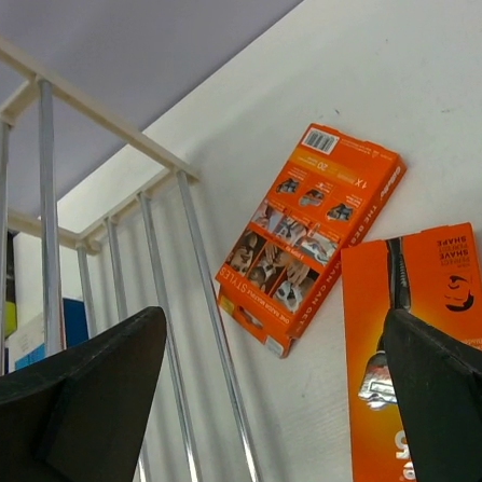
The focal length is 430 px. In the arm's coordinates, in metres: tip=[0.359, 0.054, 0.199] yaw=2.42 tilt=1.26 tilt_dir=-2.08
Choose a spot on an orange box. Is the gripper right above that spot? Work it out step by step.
Orange box: pixel (338, 178)
Going straight down, the gripper lands at: (418, 360)
Error right in the image ≈ -0.045 m
Error up in the image ≈ 0.151 m
Image right, in the arm's axes = (cos(yaw), sin(yaw)) = (cos(2.42), sin(2.42)) = (-0.751, 0.661)
Image up, in the arm's axes = (-sin(yaw), cos(yaw)) = (-0.661, -0.751)
Move = error right * image right + error up * image up = -0.045 * (-0.751, 0.661) + 0.151 * (-0.661, -0.751) = (-0.066, -0.143) m
Target = tip + move = (0.359, 0.054) + (-0.066, -0.143) = (0.293, -0.089) m
Length of the move = sqrt((-0.066)^2 + (-0.143)^2) = 0.157 m
Lined up (within 0.02 m)? 0.157 >= 0.02, so no
